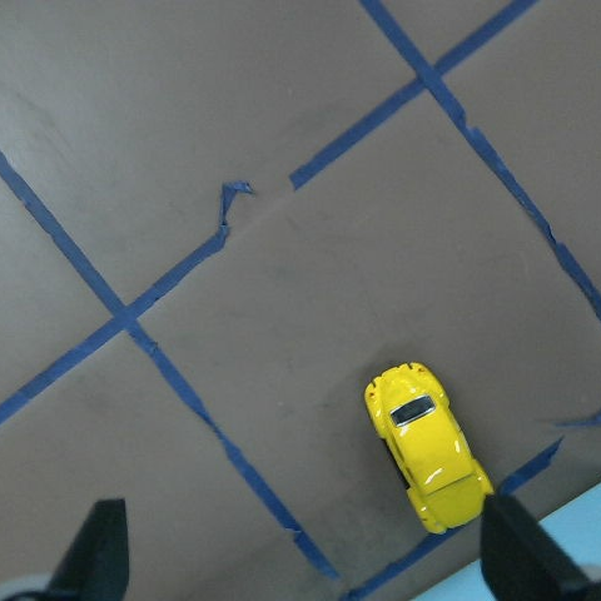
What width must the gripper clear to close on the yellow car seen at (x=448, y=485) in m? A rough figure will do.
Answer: 0.04 metres.
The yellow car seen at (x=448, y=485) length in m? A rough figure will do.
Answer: 0.10 metres.
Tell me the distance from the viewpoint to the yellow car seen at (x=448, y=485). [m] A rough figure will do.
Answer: 0.34 metres.
